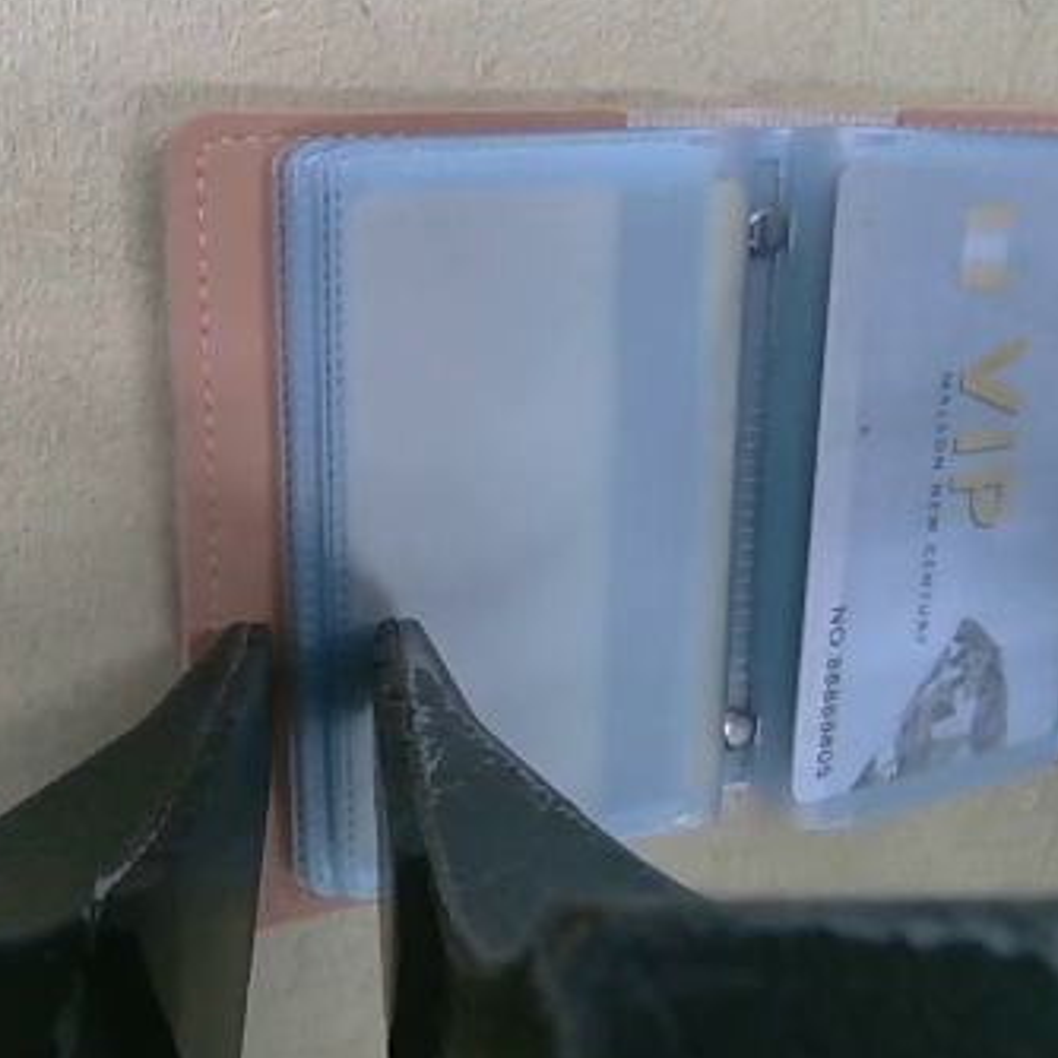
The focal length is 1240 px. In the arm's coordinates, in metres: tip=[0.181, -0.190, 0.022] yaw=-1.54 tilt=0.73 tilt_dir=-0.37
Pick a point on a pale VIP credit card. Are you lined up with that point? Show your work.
Pale VIP credit card: at (977, 327)
Where the gripper would land, going straight down: (320, 648)
Gap right in the image ~ 0.091 m
Gap up in the image ~ 0.036 m
Image right, in the arm's axes = (cos(yaw), sin(yaw)) = (cos(-1.54), sin(-1.54)) = (0.031, -1.000)
Image up, in the arm's axes = (-sin(yaw), cos(yaw)) = (1.000, 0.031)
Move = gap right * image right + gap up * image up = 0.091 * (0.031, -1.000) + 0.036 * (1.000, 0.031) = (0.039, -0.090) m
Target = tip + move = (0.181, -0.190) + (0.039, -0.090) = (0.220, -0.280) m
Length of the move = sqrt(0.039**2 + (-0.090)**2) = 0.098 m
Lined up (within 0.02 m)? 0.098 >= 0.02, so no
